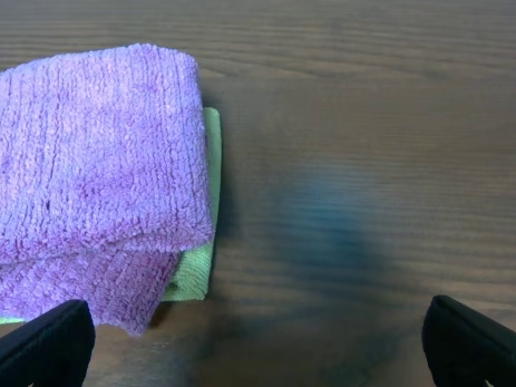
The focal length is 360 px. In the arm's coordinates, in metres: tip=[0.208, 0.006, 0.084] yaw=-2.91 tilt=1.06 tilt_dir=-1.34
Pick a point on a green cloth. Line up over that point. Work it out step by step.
Green cloth: pixel (187, 288)
Spot straight below the gripper: (249, 369)
Gap right in the image ≈ -0.032 m
Gap up in the image ≈ 0.036 m
Image right, in the arm's axes = (cos(yaw), sin(yaw)) = (cos(-2.91), sin(-2.91)) = (-0.973, -0.230)
Image up, in the arm's axes = (-sin(yaw), cos(yaw)) = (0.230, -0.973)
Move = gap right × image right + gap up × image up = -0.032 × (-0.973, -0.230) + 0.036 × (0.230, -0.973) = (0.039, -0.028) m
Goal = tip + move = (0.208, 0.006) + (0.039, -0.028) = (0.247, -0.022) m
Distance to move = √(0.039² + (-0.028)²) = 0.048 m
Lined up before the move (within 0.02 m)? 0.048 ≥ 0.02, so no
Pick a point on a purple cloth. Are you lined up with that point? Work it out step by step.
Purple cloth: pixel (51, 213)
Spot straight below the gripper: (249, 369)
Gap right in the image ≈ -0.084 m
Gap up in the image ≈ 0.051 m
Image right, in the arm's axes = (cos(yaw), sin(yaw)) = (cos(-2.91), sin(-2.91)) = (-0.973, -0.230)
Image up, in the arm's axes = (-sin(yaw), cos(yaw)) = (0.230, -0.973)
Move = gap right × image right + gap up × image up = -0.084 × (-0.973, -0.230) + 0.051 × (0.230, -0.973) = (0.093, -0.030) m
Goal = tip + move = (0.208, 0.006) + (0.093, -0.030) = (0.301, -0.024) m
Distance to move = √(0.093² + (-0.030)²) = 0.098 m
Lined up (within 0.02 m)? 0.098 ≥ 0.02, so no
